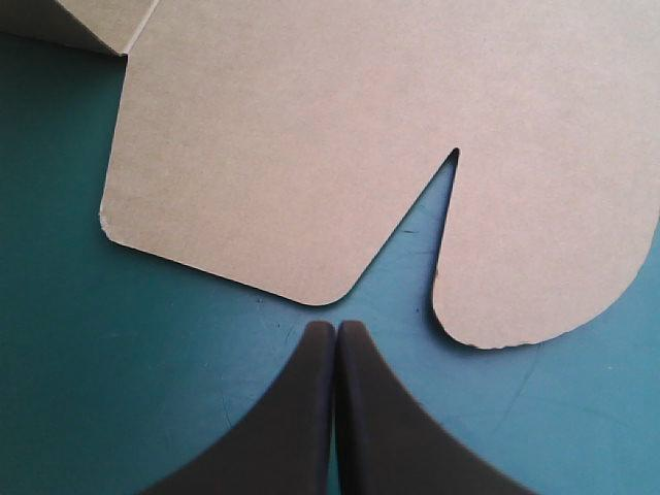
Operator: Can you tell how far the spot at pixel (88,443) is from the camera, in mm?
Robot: Roughly 208 mm from the viewpoint.
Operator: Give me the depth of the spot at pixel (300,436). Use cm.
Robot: Roughly 7.3 cm.
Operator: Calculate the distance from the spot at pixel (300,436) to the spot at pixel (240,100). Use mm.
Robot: Somewhere around 205 mm.
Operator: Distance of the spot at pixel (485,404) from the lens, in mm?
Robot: The depth is 208 mm.
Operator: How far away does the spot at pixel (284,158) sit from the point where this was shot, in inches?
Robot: 9.7 in from the camera.
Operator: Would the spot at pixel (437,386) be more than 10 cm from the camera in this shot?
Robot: yes
